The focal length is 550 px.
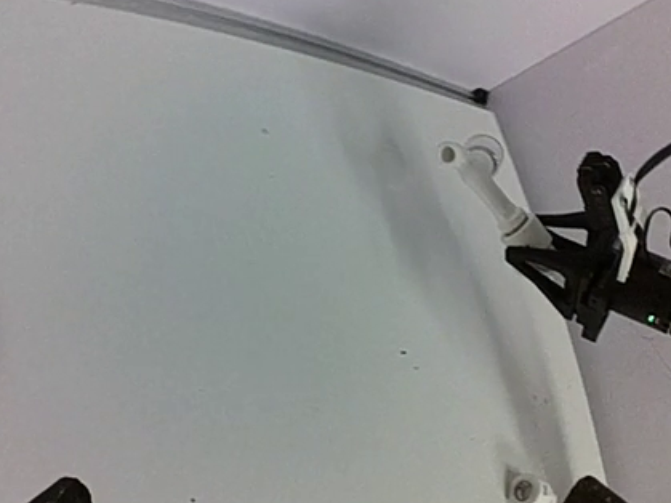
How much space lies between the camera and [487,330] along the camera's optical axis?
58.0cm

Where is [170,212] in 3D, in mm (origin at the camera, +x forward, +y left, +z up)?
(358, 112, 26)

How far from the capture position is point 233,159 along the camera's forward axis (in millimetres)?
412

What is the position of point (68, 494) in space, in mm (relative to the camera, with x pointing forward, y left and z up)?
(84, 48, -44)

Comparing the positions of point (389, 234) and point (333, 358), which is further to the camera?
point (389, 234)

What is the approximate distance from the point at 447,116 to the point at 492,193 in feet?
0.881

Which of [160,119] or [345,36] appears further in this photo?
[345,36]

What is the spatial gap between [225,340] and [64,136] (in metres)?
0.171

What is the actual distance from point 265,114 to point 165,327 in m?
0.213

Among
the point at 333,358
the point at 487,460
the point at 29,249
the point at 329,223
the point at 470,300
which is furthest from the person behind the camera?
the point at 470,300

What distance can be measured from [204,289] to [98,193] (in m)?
0.094

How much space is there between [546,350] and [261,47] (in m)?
0.505

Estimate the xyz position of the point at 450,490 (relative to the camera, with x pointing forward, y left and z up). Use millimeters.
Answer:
(455, -104, -217)

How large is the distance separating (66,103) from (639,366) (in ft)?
2.474

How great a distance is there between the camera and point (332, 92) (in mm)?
532

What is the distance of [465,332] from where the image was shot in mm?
549

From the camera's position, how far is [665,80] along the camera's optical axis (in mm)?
635

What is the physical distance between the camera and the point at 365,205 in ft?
1.656

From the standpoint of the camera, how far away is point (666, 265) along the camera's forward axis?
0.377m

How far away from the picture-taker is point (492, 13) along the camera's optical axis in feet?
1.998

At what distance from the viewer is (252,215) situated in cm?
40.7

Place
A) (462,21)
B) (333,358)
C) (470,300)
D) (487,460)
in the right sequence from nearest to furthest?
(333,358), (487,460), (470,300), (462,21)
